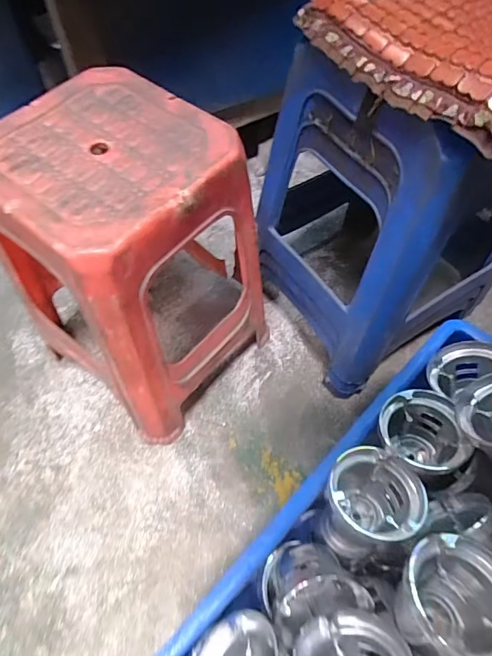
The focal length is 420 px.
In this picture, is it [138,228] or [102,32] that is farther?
[102,32]

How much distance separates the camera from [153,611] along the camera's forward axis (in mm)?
597

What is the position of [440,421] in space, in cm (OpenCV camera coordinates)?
(22.0, 10.7, 48.3)

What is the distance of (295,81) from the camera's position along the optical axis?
53.9cm

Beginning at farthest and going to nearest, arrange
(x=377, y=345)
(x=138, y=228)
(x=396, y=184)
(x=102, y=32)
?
(x=102, y=32) > (x=377, y=345) > (x=396, y=184) > (x=138, y=228)

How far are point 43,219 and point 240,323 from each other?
1.141 feet

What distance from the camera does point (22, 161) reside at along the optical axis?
476 millimetres

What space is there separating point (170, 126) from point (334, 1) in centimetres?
21.7

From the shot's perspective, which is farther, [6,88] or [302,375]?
[6,88]

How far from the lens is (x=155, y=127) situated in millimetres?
515

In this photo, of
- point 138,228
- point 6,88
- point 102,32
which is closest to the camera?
point 138,228

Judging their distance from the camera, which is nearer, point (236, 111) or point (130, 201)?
point (130, 201)

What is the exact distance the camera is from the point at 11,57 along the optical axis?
91.5 cm

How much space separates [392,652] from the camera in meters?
0.347

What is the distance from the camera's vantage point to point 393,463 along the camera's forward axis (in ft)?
1.433

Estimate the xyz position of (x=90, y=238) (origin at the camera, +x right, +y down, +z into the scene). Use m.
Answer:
(-0.153, -0.087, 0.420)

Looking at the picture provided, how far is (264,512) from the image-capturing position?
2.222 feet

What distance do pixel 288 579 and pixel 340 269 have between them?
0.681 metres

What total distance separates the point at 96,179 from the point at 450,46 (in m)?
0.365

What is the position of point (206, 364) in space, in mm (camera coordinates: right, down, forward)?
(-64, 61, 684)

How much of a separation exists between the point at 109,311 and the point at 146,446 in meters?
0.342

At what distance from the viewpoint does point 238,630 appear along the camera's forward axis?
36.9 cm

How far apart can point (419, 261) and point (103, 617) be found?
66.2 cm
